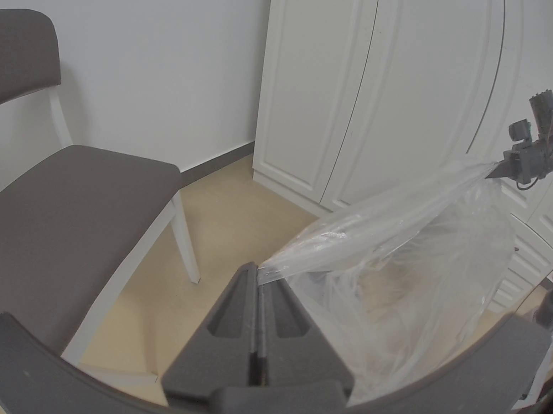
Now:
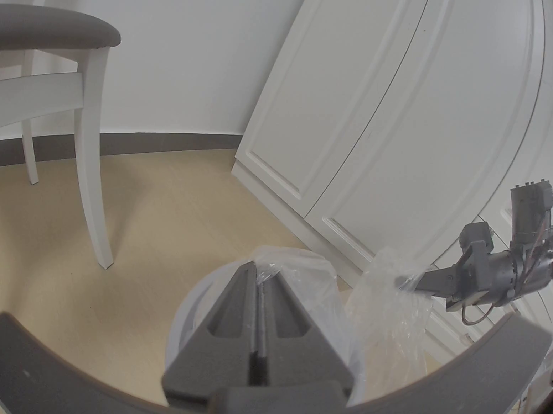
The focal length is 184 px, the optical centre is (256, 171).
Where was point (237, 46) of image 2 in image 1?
[224, 76]
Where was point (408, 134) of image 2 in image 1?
[382, 127]
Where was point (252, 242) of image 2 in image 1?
[286, 231]
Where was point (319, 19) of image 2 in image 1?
[286, 39]
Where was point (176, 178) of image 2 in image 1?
[214, 200]
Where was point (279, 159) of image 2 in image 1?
[288, 163]
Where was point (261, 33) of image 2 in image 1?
[239, 56]
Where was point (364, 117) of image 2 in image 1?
[345, 120]
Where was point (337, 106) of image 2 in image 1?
[322, 115]
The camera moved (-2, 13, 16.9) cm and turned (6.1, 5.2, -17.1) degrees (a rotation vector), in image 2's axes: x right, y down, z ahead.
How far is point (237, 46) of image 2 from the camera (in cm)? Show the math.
In image 1: (224, 76)
Lens distortion: too large to triangulate
Depth ≈ 69.1 cm
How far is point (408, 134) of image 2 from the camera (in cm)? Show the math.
In image 1: (382, 127)
Lens distortion: too large to triangulate
Depth ≈ 39.3 cm
